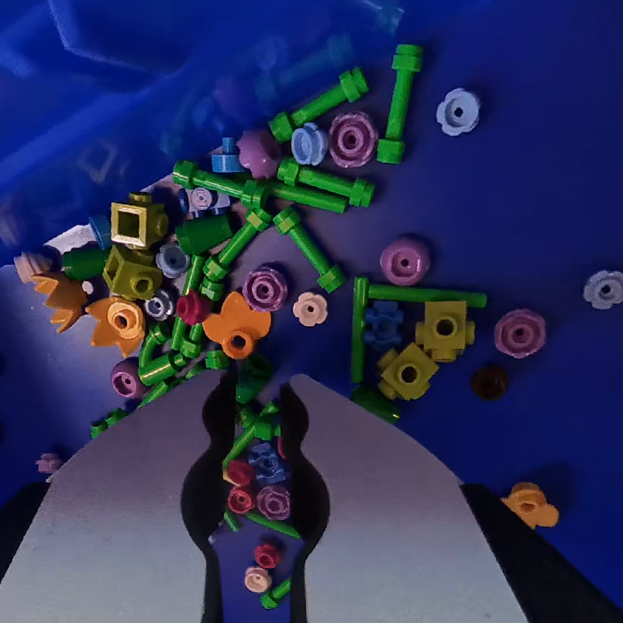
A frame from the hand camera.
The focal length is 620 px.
The surface at column 286, row 430 — depth? No need to be exact. 12 cm
How far is the surface at column 413, row 548 from where the picture was taken? No need to be exact. 8 cm
In three-dimensional space, how far apart are the surface at column 312, row 177 and the surface at column 283, row 603? No need to be exact. 12 cm
Is the surface at column 283, row 603 further away from the camera than the surface at column 312, row 177? yes
Say the depth of the surface at column 394, row 292. No need to be exact. 13 cm
